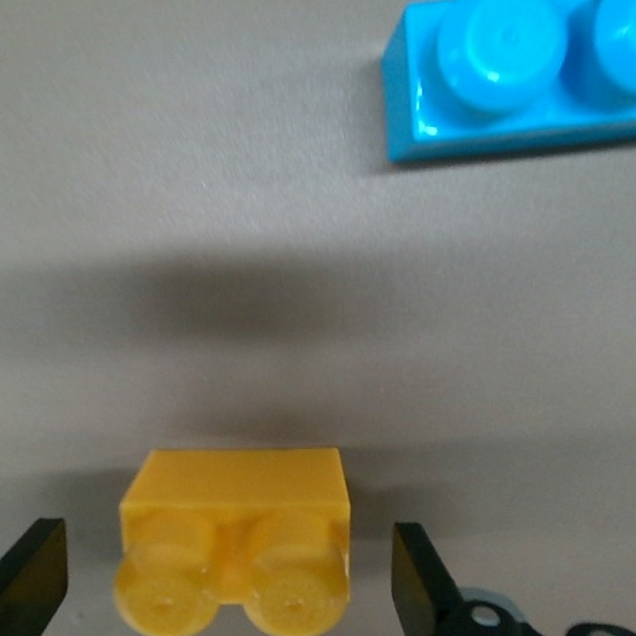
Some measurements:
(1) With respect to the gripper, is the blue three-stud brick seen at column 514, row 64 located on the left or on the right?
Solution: right
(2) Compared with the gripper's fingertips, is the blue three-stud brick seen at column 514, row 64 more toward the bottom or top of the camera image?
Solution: top
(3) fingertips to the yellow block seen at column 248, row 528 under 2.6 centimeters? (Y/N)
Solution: Y
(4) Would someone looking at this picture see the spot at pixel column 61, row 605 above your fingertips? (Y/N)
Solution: N
